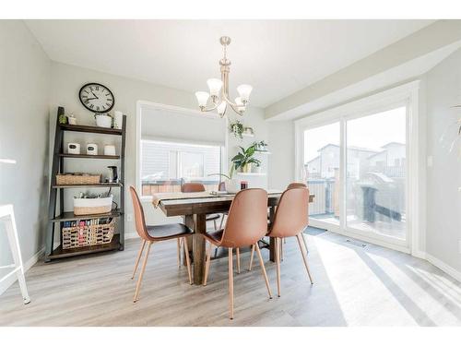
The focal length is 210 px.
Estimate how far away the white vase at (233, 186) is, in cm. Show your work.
Endpoints: (224, 186), (240, 186)
Real size ≈ 17.1 cm
Size in the image = 240 − 224 = 16 px
Distance from the camera = focal length × real size ÷ size in the image = 210 × 17.1 ÷ 16 = 224.4 cm
